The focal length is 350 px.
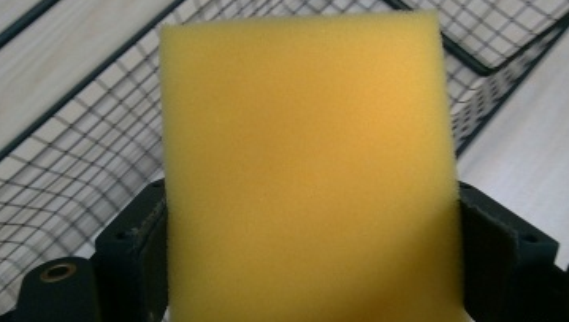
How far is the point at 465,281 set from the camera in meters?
0.076

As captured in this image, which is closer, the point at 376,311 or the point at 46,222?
the point at 376,311

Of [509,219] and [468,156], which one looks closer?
[509,219]

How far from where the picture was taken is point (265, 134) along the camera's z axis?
0.237ft

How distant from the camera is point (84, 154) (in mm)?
226

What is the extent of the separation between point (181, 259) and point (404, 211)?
49 millimetres

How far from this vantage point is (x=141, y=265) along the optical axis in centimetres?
6.2

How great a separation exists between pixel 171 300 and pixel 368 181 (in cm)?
5.0

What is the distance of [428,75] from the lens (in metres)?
0.075

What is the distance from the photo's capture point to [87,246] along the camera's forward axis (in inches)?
8.34

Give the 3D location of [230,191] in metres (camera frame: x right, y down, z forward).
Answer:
(-0.011, 0.006, 0.071)

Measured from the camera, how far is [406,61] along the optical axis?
0.245 feet

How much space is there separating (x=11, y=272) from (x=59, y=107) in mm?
114

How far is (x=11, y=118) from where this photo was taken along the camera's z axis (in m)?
0.230

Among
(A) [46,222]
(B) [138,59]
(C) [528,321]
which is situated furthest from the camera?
(B) [138,59]

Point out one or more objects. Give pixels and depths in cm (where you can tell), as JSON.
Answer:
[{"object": "black wire basket", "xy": [51, 173]}, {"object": "yellow sponge", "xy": [305, 189], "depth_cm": 7.2}]

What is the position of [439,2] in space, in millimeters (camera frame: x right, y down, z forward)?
(112, -115, 255)

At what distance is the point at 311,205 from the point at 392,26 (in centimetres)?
4.2
